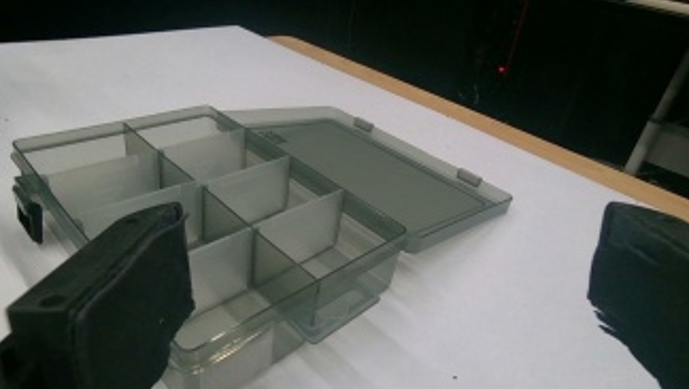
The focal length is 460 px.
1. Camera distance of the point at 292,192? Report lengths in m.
Approximately 0.309 metres.
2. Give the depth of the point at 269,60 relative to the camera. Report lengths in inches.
Approximately 23.5 inches.
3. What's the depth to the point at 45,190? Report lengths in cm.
Approximately 23.9 centimetres.
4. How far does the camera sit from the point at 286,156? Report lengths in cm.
Approximately 29.6 centimetres.
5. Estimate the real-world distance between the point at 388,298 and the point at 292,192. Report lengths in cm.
Approximately 9.8 centimetres.
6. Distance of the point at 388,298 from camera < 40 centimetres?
Yes.
